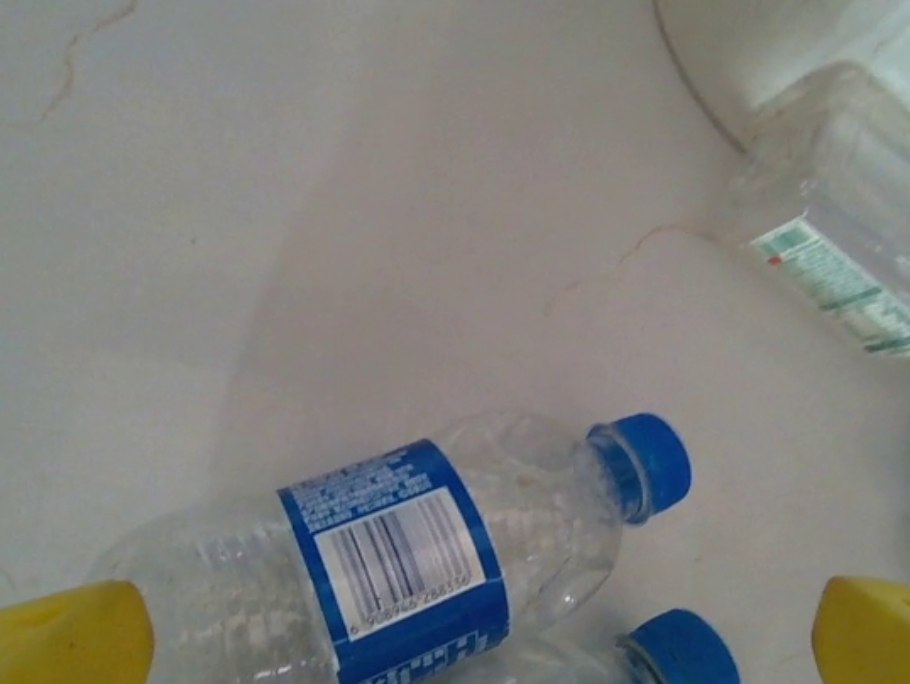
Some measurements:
Input: Starting your eye at the white label near (816, 266) in the image and moving it to the blue-capped bottle near (308, 600), does your gaze move left or right?
Output: left
Input: If the white label near (816, 266) stays put and the blue label near (391, 535) is nudged so they separate, which way is the blue label near (391, 535) nudged, right or left, as the camera sees it?
Output: left
Input: If this photo were printed on thin paper, held up to a light and viewed from the back, on which side would the blue-capped bottle near (308, 600) be: right or left?
Output: right
Input: If you swept your gaze across the photo from one side edge to the other, which edge, right or left, should you start from to reach the blue cap near (646, 459) as early as possible?
Output: right
Input: Would the white label near (816, 266) lead if the blue label near (391, 535) and the white label near (816, 266) got reeled in toward the camera together?
Output: no
Input: If the gripper always grabs whichever remaining object is closest to the camera, would it grab the blue label near (391, 535) later than the white label near (816, 266)?
Output: no
